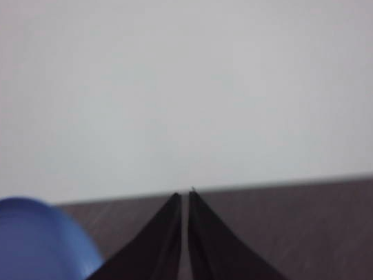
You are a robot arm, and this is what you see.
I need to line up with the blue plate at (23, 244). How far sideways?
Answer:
184 mm left
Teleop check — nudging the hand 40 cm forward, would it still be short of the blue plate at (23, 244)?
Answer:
no
